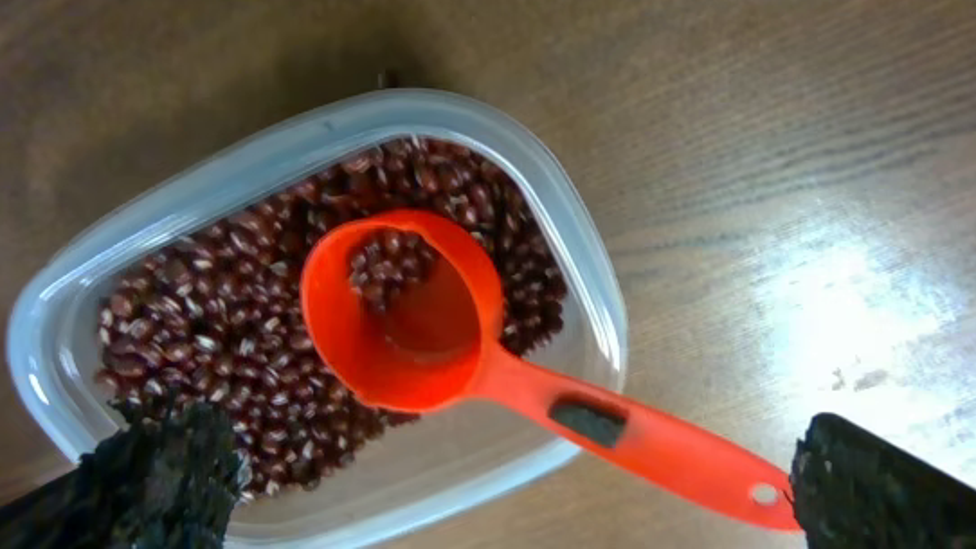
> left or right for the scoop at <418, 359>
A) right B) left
B) left
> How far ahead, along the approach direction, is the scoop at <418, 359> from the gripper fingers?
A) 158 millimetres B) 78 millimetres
B) 78 millimetres
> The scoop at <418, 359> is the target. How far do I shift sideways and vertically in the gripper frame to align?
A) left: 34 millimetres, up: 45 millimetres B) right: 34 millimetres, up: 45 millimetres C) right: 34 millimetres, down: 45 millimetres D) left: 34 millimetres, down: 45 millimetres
D) left: 34 millimetres, down: 45 millimetres
